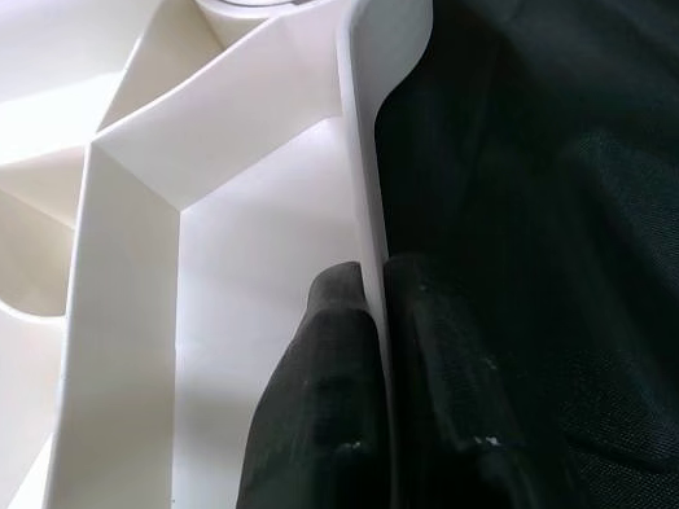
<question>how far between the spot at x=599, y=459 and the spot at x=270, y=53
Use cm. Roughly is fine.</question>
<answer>About 9 centimeters</answer>
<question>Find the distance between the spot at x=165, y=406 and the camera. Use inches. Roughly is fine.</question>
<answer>About 4 inches</answer>
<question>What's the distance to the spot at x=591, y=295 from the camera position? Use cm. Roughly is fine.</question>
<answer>About 9 centimeters</answer>
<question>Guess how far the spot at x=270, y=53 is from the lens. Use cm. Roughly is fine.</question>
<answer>About 9 centimeters</answer>
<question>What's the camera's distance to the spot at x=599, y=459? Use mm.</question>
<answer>About 82 millimeters</answer>
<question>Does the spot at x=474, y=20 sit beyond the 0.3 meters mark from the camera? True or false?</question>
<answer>False</answer>
